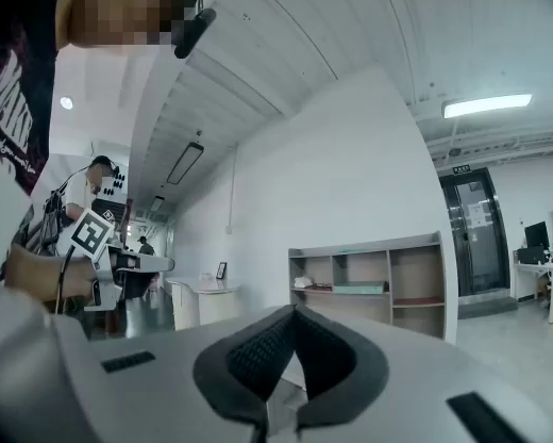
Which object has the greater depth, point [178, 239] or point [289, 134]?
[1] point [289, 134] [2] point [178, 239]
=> 2
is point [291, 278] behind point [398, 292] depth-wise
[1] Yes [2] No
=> 1
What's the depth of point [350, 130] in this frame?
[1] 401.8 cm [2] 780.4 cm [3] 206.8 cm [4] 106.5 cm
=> 4
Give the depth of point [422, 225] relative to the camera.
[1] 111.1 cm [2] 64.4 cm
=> 2
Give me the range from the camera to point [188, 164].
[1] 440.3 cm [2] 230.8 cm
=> 2
